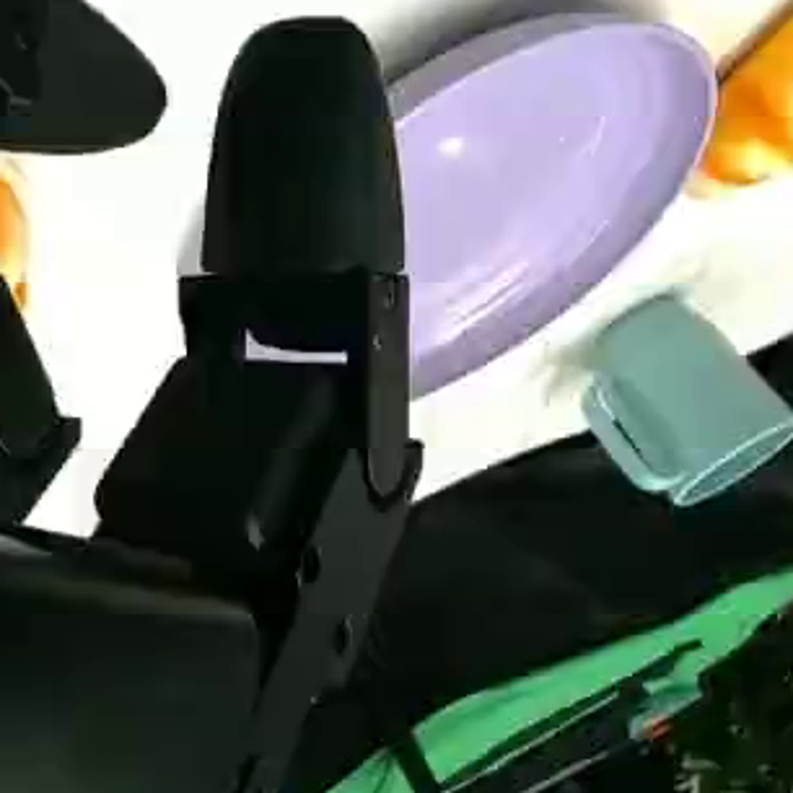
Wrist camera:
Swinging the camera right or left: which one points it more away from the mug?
Left.
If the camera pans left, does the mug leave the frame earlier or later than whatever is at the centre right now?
Earlier.
